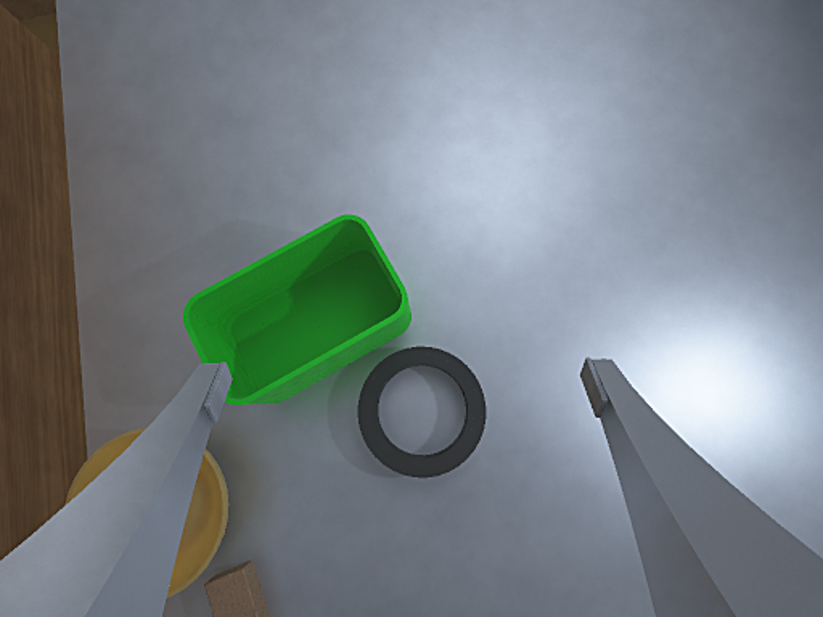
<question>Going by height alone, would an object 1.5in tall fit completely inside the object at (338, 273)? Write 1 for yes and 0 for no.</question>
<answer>1</answer>
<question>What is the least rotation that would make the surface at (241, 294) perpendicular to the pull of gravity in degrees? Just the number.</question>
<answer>90</answer>
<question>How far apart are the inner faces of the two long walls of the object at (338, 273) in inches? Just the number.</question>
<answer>3.3</answer>
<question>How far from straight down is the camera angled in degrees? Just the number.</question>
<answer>11</answer>
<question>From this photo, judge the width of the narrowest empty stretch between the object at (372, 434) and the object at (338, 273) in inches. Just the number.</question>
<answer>0.5</answer>
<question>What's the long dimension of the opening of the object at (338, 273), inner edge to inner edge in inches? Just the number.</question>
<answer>5.8</answer>
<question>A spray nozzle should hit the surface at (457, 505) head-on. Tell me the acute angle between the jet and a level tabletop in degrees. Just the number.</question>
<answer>90</answer>
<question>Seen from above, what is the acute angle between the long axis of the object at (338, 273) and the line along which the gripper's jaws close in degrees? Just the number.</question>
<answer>29</answer>
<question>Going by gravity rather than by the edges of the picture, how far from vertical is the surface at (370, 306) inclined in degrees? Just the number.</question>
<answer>90</answer>
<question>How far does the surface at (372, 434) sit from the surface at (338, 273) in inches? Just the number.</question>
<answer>5.7</answer>
